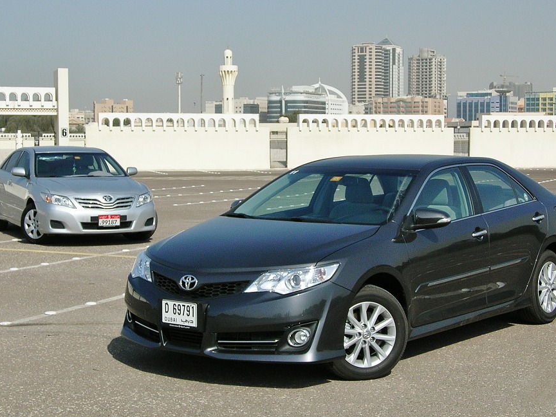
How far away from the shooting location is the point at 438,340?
22.6 feet

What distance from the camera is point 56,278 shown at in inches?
384

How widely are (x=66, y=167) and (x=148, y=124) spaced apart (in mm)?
32901

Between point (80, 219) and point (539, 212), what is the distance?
6.95 metres

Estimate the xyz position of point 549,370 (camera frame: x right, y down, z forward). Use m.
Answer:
(1.83, 1.09, 5.94)

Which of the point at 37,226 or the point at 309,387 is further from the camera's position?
the point at 37,226

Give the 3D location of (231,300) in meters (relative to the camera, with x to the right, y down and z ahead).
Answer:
(-0.28, 0.56, 5.39)

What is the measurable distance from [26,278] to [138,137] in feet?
119

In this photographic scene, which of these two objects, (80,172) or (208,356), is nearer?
(208,356)

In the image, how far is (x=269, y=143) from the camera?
4793 centimetres

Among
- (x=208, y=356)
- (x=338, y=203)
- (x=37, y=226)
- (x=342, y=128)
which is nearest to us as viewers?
(x=208, y=356)

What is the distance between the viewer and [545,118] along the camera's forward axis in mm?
50007

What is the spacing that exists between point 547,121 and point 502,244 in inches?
1800

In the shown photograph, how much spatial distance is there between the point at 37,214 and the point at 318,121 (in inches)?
1460

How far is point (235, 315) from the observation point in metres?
5.36

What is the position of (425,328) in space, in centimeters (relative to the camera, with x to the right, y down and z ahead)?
(103, 84, 615)

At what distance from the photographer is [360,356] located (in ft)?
18.7

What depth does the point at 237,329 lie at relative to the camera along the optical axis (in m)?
5.37

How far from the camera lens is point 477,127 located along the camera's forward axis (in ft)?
164

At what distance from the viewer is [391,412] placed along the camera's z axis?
502cm

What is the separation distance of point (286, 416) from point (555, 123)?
48393 mm

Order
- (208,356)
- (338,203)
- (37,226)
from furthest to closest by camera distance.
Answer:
(37,226), (338,203), (208,356)
